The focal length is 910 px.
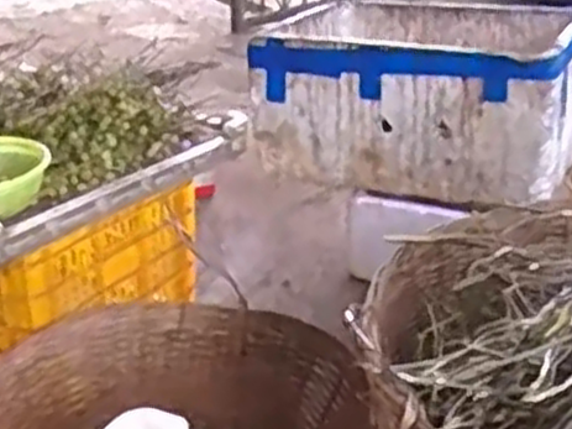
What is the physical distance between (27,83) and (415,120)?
66.6 centimetres

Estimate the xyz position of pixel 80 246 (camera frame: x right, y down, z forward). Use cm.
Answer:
(-26.8, 4.2, 119.5)

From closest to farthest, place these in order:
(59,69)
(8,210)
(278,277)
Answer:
(8,210)
(59,69)
(278,277)

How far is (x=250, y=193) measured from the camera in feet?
6.624

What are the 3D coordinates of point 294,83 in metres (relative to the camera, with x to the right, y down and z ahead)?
(0.015, -0.222, 1.532)

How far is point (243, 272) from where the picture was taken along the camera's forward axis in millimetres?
1641

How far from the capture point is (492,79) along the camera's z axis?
1390 millimetres

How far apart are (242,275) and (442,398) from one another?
2.909 feet

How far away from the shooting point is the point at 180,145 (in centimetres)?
136.0

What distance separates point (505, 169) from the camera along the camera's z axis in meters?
1.431

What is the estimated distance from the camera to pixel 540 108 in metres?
1.366

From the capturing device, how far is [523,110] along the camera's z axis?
4.517ft

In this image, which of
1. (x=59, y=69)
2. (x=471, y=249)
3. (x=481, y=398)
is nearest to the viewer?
(x=481, y=398)

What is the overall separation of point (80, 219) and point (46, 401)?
0.254 m

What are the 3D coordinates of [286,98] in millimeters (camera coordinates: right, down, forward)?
(0, -203, 1578)

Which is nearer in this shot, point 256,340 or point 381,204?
point 256,340

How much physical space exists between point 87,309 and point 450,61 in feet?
2.188

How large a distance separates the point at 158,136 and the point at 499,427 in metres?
0.760

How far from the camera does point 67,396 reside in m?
1.242

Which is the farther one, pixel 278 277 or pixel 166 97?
pixel 278 277

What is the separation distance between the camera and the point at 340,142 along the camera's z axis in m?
1.530

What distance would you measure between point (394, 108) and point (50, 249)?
610mm
